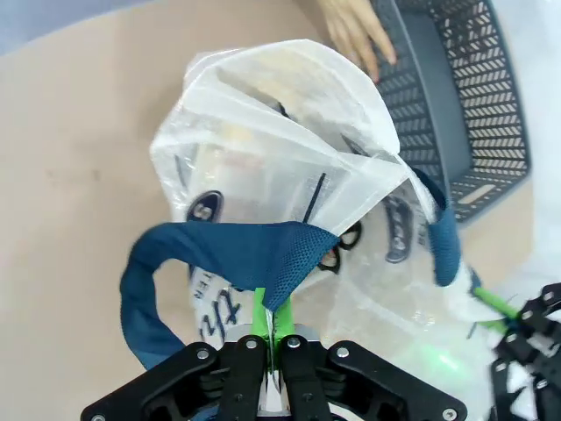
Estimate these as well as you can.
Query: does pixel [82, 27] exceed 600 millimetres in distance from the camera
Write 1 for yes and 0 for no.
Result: 0
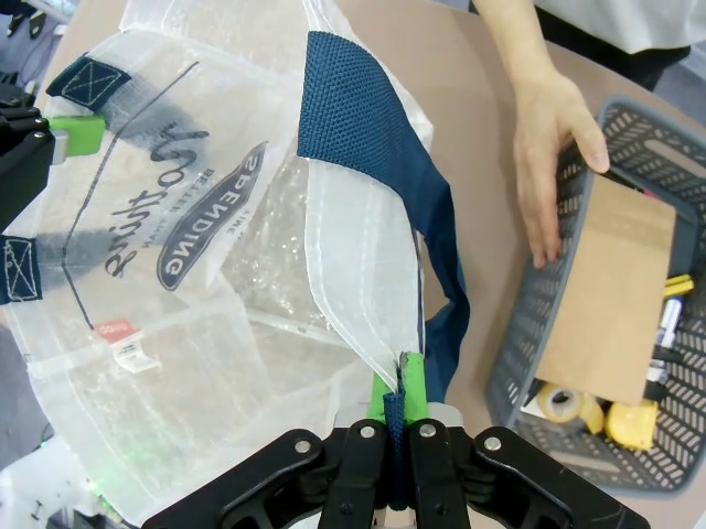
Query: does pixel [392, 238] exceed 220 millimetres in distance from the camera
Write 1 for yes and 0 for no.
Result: 0
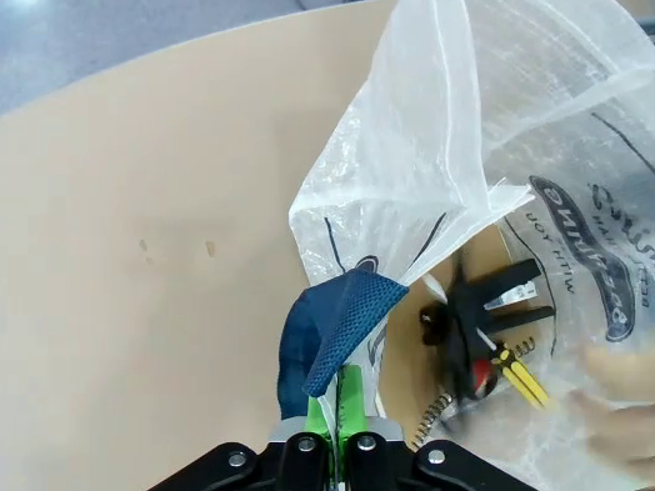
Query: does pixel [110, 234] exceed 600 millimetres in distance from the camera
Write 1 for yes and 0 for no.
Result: 0
